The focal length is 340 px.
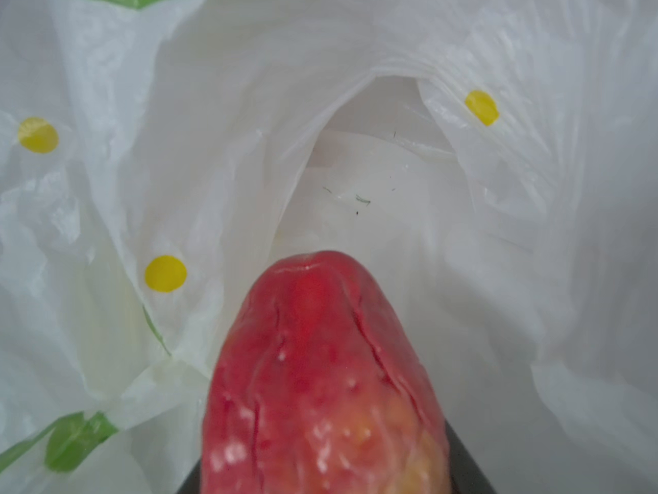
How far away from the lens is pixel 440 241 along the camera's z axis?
0.557 feet

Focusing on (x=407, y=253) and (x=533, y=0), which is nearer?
(x=533, y=0)

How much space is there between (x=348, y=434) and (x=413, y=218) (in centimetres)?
12.4

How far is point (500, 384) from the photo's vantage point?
0.497 feet

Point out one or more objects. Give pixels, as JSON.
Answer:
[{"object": "red fruit", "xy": [323, 386]}]

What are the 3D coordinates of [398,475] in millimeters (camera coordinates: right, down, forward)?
(12, 38, 64)

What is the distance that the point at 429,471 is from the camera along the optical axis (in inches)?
2.65

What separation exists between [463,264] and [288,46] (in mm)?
119

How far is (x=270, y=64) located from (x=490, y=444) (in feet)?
0.50

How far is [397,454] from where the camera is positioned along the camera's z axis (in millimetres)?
66

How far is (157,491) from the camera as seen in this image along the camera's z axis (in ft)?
0.45

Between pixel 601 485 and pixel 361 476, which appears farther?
pixel 601 485

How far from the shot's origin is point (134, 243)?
87 mm

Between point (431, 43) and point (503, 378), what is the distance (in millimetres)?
124

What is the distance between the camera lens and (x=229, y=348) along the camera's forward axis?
0.08 meters

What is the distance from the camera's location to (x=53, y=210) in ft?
0.33

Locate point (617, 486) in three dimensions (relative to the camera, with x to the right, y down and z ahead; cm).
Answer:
(10.2, 7.9, 13.6)

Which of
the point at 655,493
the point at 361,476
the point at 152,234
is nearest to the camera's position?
the point at 361,476
